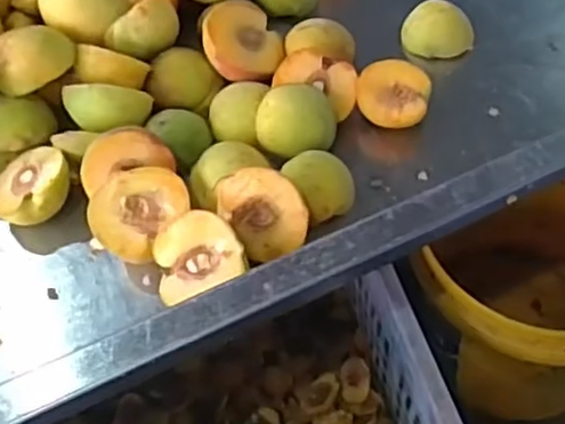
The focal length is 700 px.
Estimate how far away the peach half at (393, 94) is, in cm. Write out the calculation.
Edge pixels: (355, 93), (431, 93)
Real span ~ 6.0 cm
Span in pixels = 431 - 355 = 76 px
Depth = focal length * real span / span in pixels = 700 * 6.0 / 76 = 55.3 cm
